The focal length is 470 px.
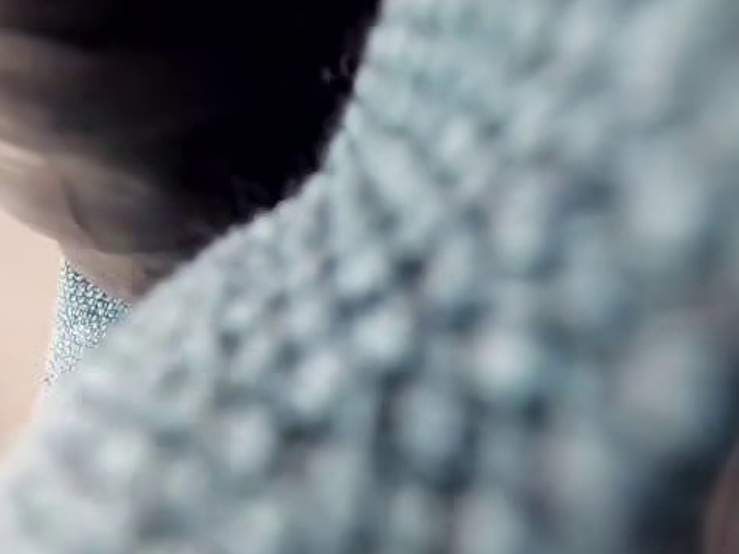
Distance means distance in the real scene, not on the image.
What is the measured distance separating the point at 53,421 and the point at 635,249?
80 millimetres

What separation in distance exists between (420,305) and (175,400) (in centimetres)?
3.6

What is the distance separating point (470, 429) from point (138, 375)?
5.5 centimetres

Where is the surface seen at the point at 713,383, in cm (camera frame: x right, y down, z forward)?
(5.1, 1.6, 6.8)

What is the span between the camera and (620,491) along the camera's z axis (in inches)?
2.75

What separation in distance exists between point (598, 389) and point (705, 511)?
0.022m

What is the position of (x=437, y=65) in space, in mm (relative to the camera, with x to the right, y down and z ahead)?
(10, -31, 73)

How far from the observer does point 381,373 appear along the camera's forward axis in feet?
0.184

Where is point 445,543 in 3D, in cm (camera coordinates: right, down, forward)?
(1.3, 4.4, 7.4)

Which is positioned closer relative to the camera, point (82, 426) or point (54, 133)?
point (82, 426)

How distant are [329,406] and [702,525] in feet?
0.188

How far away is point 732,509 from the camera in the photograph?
6.4 cm

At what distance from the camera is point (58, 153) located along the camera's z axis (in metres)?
0.110

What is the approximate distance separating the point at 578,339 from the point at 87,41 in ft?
0.352

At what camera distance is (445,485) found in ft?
0.256

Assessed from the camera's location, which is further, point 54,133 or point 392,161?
point 54,133

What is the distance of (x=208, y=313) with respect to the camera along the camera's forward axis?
0.068 m

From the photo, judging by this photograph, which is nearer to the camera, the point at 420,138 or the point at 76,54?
the point at 420,138

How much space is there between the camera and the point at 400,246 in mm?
60

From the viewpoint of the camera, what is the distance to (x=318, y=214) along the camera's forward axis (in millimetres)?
61

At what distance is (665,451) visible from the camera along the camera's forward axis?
0.069 m
